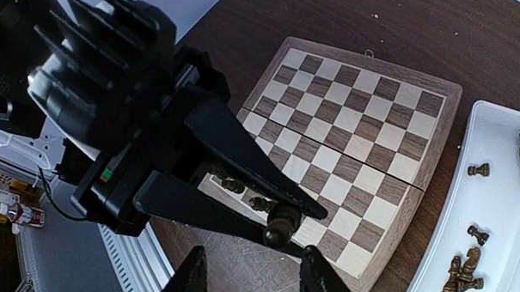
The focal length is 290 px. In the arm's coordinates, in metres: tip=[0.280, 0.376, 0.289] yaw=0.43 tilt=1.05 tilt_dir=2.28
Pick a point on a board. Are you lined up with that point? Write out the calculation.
Board: pixel (354, 125)
Where the gripper would land if it went straight down: (353, 259)
Offset right in the picture ≈ 0.025 m
Offset up in the picture ≈ 0.163 m
Picture right, in the arm's axes = (cos(yaw), sin(yaw)) = (cos(0.43), sin(0.43)) = (0.909, 0.417)
Picture up, in the arm's axes = (-sin(yaw), cos(yaw)) = (-0.417, 0.909)
Move = offset right * picture right + offset up * picture up = 0.025 * (0.909, 0.417) + 0.163 * (-0.417, 0.909) = (-0.045, 0.159) m
New position = tip + move = (0.280, 0.376) + (-0.045, 0.159) = (0.235, 0.535) m
Distance to move = sqrt((-0.045)^2 + 0.159^2) = 0.165 m
Lined up (within 0.02 m)? 0.165 >= 0.02, so no
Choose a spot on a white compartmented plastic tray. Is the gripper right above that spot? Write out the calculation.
White compartmented plastic tray: pixel (486, 203)
Where the gripper would land if it went straight down: (353, 259)
Offset right in the picture ≈ 0.170 m
Offset up in the picture ≈ 0.030 m
Picture right, in the arm's axes = (cos(yaw), sin(yaw)) = (cos(0.43), sin(0.43)) = (0.909, 0.417)
Picture up, in the arm's axes = (-sin(yaw), cos(yaw)) = (-0.417, 0.909)
Move = offset right * picture right + offset up * picture up = 0.170 * (0.909, 0.417) + 0.030 * (-0.417, 0.909) = (0.142, 0.098) m
New position = tip + move = (0.280, 0.376) + (0.142, 0.098) = (0.422, 0.474) m
Distance to move = sqrt(0.142^2 + 0.098^2) = 0.173 m
Lined up (within 0.02 m)? 0.173 >= 0.02, so no
